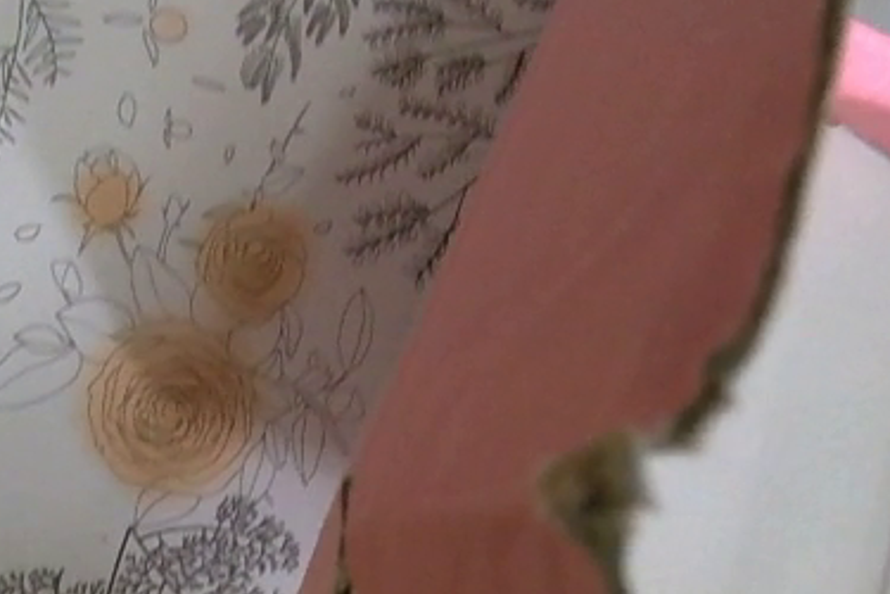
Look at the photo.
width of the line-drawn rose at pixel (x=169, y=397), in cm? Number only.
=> 3.9
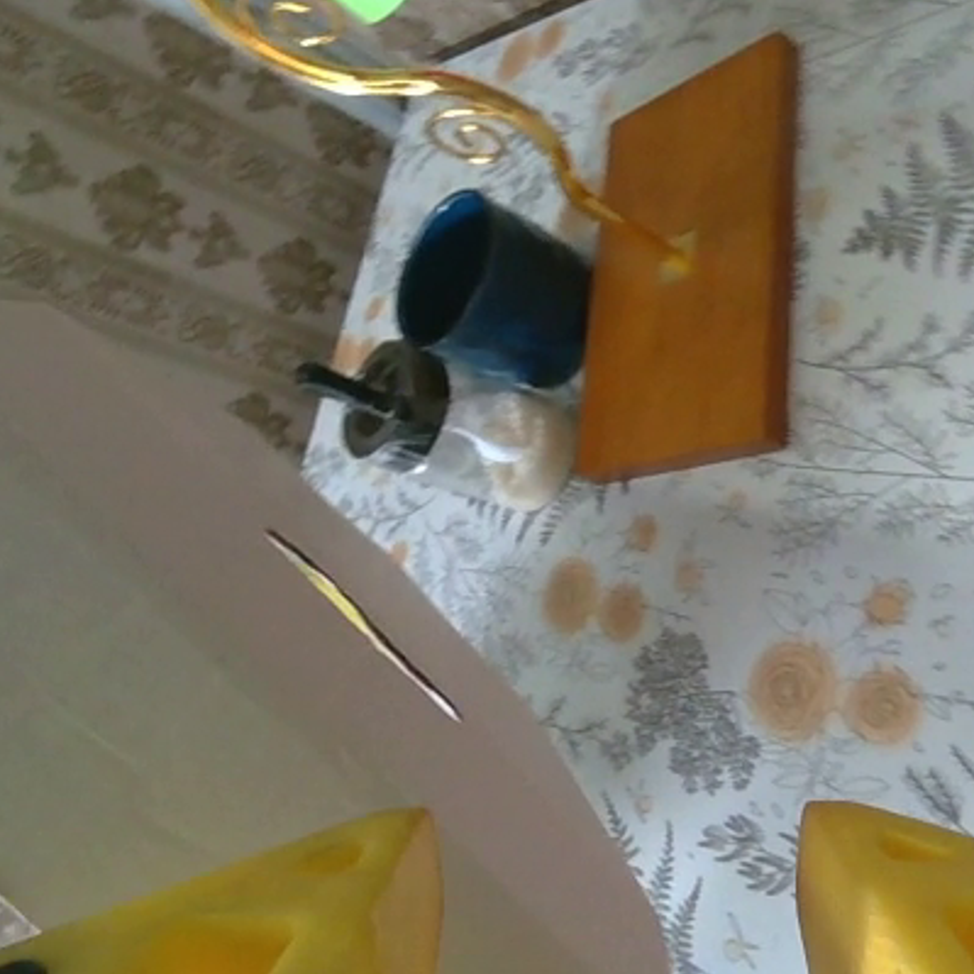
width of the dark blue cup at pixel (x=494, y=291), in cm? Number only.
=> 8.0
